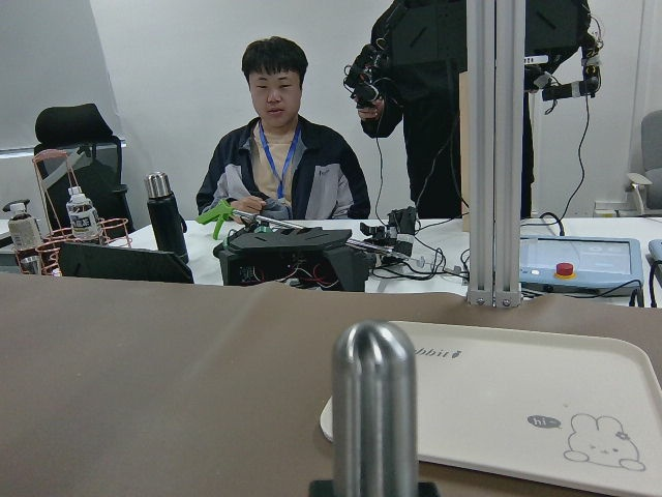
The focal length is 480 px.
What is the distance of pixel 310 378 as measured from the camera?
0.55 m

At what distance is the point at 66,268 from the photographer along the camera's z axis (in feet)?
3.47

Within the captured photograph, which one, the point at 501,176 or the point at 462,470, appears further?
the point at 501,176

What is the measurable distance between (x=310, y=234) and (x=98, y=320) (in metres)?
0.42

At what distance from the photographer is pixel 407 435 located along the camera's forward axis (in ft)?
0.33

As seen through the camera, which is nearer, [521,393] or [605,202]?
[521,393]

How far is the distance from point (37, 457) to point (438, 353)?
0.44 metres

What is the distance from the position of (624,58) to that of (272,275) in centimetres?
206.2

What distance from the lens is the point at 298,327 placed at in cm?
66.4

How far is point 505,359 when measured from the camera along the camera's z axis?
0.54m

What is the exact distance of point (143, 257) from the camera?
91.8 cm

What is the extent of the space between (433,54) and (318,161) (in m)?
0.60

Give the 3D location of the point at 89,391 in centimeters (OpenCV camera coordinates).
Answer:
(-29.2, 17.4, 57.3)

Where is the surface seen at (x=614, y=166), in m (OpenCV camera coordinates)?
(1.380, -0.394, 2.331)

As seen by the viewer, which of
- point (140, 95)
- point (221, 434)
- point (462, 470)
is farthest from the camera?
point (140, 95)

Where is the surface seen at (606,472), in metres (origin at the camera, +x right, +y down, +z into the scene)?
(0.219, 0.180, 0.380)

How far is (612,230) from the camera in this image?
114.9 centimetres

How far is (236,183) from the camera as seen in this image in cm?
169.1

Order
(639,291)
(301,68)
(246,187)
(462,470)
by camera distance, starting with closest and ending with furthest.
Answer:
(462,470), (639,291), (301,68), (246,187)

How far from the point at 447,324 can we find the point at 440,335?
1.7cm

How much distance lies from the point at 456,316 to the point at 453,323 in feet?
0.06

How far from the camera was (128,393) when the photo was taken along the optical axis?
562mm
